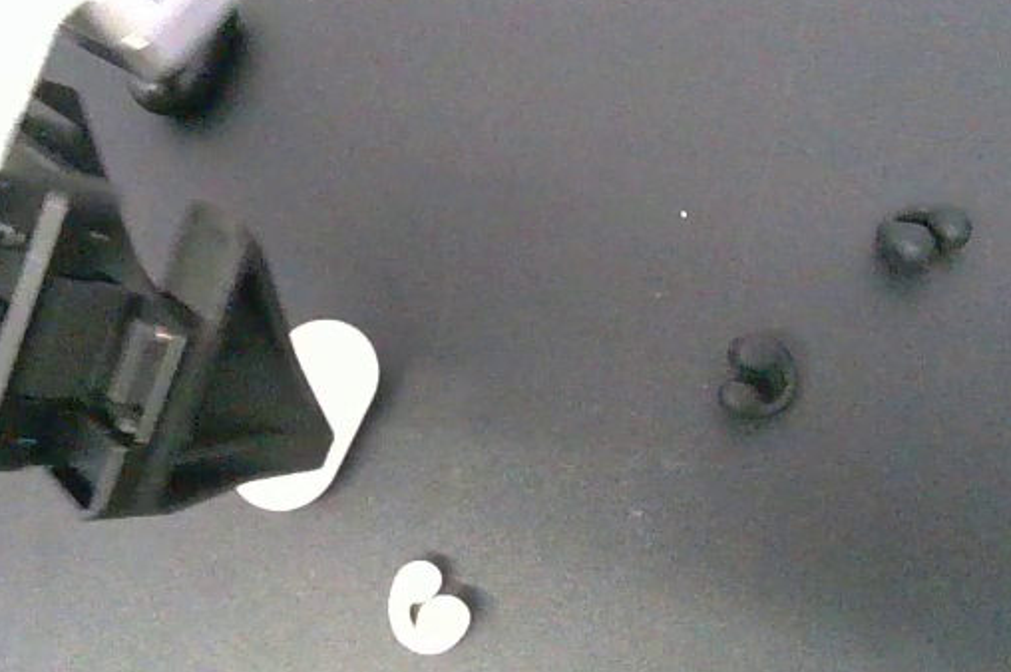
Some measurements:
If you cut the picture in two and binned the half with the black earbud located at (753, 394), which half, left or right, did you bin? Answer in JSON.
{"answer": "right"}
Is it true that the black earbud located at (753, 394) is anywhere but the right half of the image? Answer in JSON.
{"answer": "no"}
